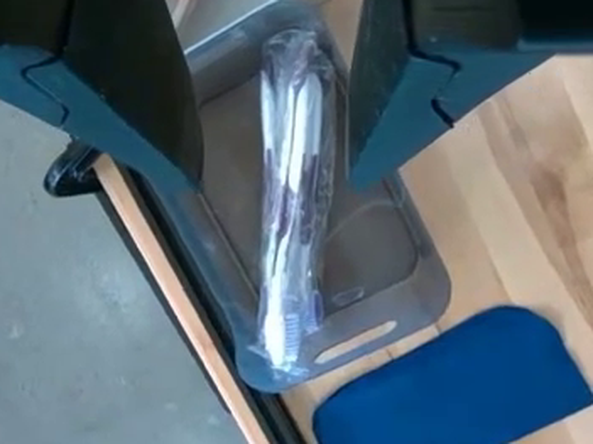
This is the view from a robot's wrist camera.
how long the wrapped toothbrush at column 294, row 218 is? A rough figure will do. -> 20 cm.
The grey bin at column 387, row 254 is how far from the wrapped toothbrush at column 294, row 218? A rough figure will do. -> 8 cm.
